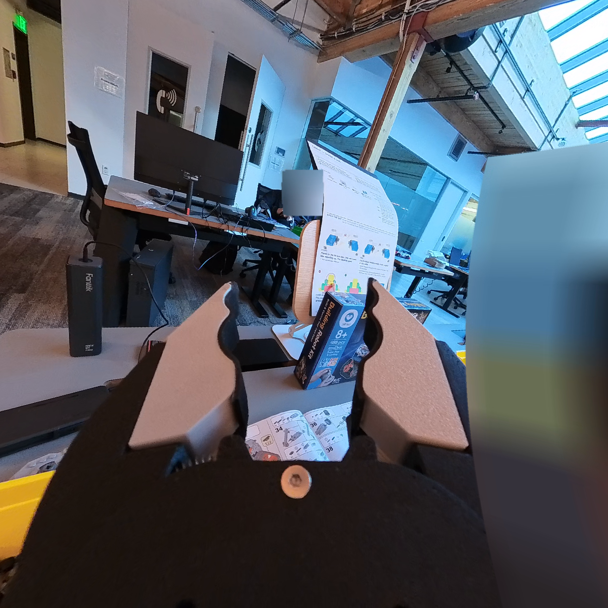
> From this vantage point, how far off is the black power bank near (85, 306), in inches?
16.7 in or so.
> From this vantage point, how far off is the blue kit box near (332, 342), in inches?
20.8 in or so.
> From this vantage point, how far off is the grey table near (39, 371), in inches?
16.2 in or so.
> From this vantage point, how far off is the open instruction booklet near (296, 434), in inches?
17.1 in or so.
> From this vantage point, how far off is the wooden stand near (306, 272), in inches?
22.2 in or so.
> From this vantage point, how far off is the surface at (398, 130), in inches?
185.8 in or so.
